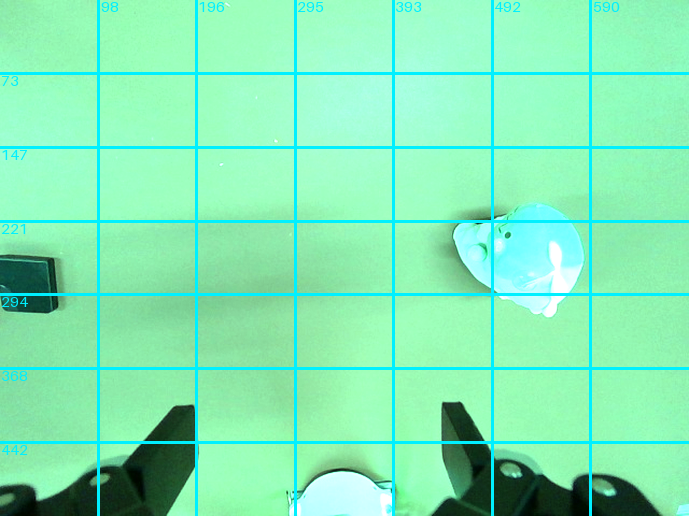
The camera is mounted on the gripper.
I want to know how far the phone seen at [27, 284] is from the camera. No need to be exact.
Around 598 mm.

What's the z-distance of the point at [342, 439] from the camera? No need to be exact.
Around 715 mm.

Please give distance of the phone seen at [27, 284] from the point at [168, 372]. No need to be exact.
Around 239 mm.

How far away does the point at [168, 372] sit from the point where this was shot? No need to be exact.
Around 666 mm.

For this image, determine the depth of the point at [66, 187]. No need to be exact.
Around 581 mm.

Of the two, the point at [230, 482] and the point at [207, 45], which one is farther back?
The point at [230, 482].

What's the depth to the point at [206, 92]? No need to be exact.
Around 555 mm.

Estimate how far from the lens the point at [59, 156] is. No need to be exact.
Around 570 mm.

